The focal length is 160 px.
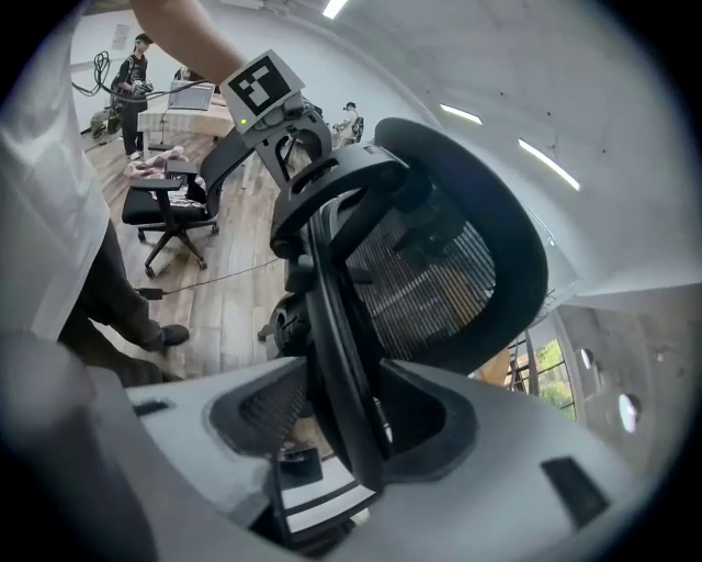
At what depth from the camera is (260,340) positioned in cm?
89.9

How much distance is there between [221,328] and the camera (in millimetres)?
801

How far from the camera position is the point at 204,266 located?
0.895 metres

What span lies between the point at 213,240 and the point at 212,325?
25.90 inches

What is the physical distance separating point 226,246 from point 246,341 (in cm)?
73.7

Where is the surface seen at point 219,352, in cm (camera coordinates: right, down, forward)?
(-70.0, 40.7, 73.0)

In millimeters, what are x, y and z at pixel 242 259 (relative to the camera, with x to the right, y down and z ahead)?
(-783, -144, 1116)

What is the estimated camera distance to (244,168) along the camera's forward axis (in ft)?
5.709

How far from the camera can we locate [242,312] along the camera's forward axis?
927 millimetres

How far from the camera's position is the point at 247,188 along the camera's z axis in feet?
5.148

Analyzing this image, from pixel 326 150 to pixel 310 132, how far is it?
0.036 metres

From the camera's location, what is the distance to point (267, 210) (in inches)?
61.20

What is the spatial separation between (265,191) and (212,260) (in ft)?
3.862

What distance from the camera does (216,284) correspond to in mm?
907

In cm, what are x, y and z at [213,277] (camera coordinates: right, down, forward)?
(-88.4, -1.0, 91.6)

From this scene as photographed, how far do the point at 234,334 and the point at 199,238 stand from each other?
77.8 centimetres

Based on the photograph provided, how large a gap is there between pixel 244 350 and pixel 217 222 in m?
1.061

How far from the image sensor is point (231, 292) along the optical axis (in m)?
0.946
